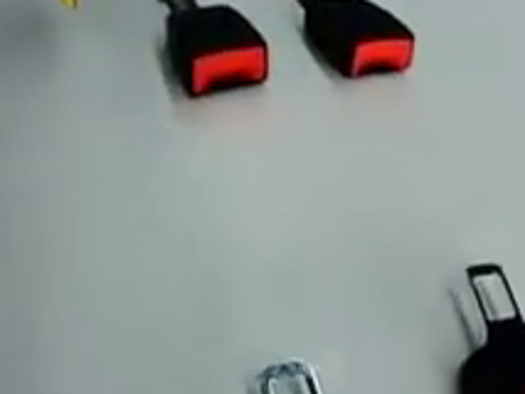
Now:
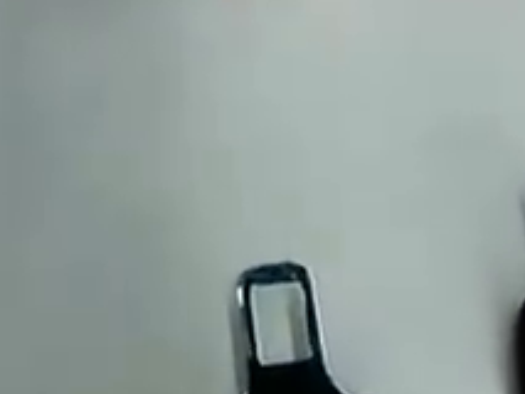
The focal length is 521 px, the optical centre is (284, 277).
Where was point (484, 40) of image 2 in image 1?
[403, 159]
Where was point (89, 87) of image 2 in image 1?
[87, 222]
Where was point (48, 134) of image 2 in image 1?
[57, 265]
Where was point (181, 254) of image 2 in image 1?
[197, 362]
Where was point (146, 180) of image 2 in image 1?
[156, 304]
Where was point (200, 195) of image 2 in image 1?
[204, 313]
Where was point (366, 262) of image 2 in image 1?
[340, 351]
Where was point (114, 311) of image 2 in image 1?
out of view
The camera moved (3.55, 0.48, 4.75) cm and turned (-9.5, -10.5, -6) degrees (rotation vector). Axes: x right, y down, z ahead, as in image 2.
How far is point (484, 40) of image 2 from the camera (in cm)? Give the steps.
Same point in image 1: (403, 159)
Lens distortion: too large to triangulate
Depth ~ 20.2 cm
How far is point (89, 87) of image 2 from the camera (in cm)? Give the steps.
Same point in image 1: (87, 222)
Lens distortion: too large to triangulate
Depth ~ 19.7 cm
